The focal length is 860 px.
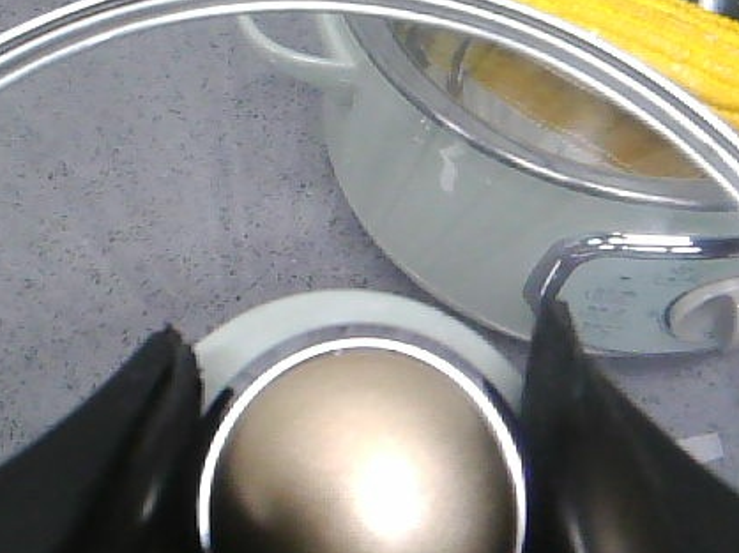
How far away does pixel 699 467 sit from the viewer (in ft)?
0.289

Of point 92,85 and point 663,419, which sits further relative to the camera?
point 92,85

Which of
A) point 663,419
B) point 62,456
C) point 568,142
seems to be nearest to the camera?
point 62,456

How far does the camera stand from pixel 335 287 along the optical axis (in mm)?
398

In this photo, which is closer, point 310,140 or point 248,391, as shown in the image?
point 248,391

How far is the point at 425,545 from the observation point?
10.1cm

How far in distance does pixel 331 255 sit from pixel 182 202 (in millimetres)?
78

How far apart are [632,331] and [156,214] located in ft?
0.743

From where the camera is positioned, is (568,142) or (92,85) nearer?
(568,142)

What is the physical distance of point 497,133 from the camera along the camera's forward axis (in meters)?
0.267

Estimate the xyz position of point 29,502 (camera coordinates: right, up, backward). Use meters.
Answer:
(-0.029, -0.019, -0.077)

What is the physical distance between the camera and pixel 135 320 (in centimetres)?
39.0

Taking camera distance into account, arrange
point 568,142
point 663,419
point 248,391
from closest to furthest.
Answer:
point 248,391, point 568,142, point 663,419

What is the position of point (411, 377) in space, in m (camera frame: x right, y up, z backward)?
(0.005, -0.012, -0.108)

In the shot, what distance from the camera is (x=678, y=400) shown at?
0.373m

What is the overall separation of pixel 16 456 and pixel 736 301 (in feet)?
0.833

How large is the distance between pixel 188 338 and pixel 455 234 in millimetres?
139

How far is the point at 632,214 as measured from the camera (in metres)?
0.267

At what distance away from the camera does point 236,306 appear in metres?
0.392

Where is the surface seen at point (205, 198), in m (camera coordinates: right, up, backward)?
(-0.079, 0.038, -0.419)

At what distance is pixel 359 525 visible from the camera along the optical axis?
0.102 metres

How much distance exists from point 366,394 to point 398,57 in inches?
7.58

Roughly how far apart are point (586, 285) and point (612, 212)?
0.111ft
